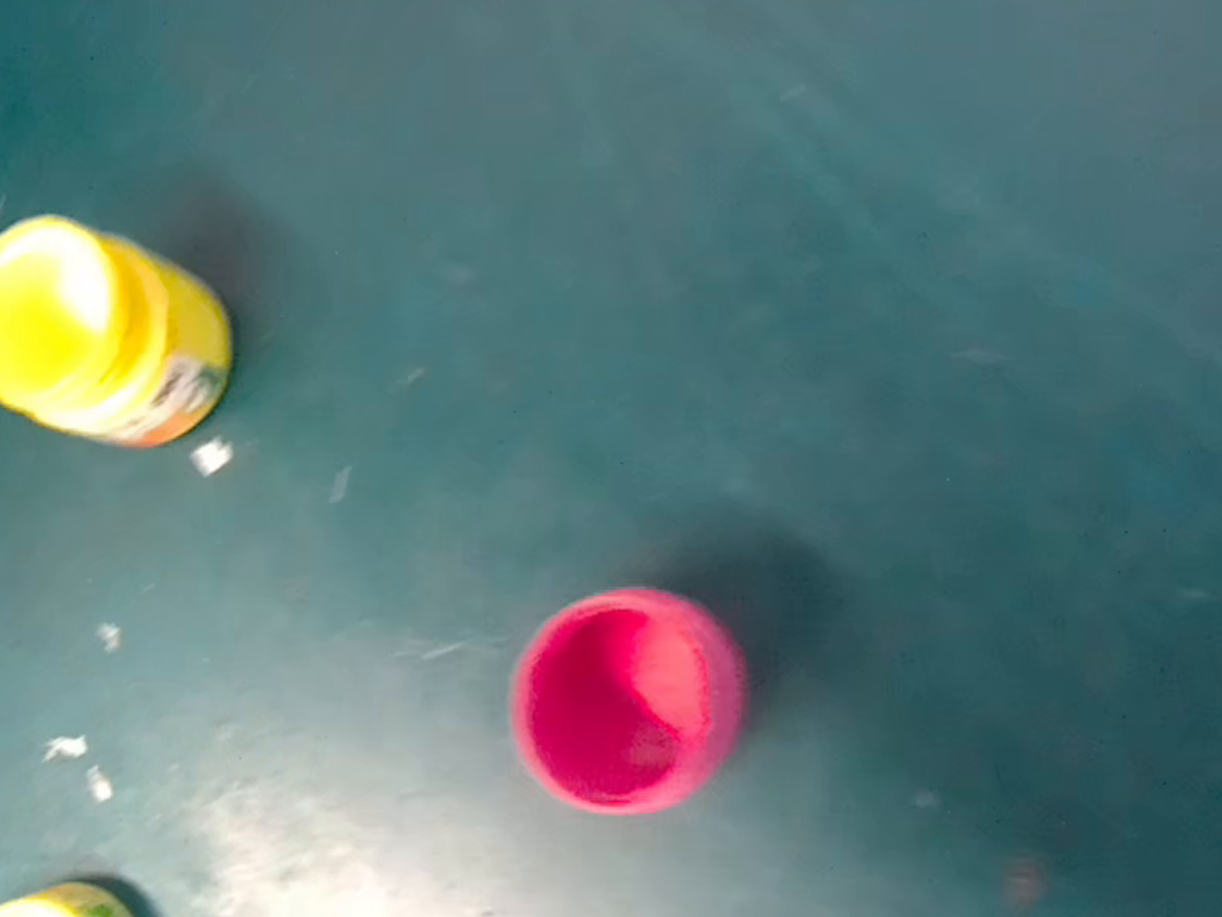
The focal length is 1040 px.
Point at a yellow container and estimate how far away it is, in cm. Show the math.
Location: (96, 340)
Edge pixels: (52, 428), (133, 245)
Span in the image = sqrt((133 - 52)**2 + (428 - 245)**2) = 200 px
Real span ~ 3.3 cm
Distance from the camera = focal length * real span / span in the image = 1040 * 3.3 / 200 = 17.2 cm
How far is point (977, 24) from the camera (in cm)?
19.1
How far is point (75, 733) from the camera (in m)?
0.204
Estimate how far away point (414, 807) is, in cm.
19.1
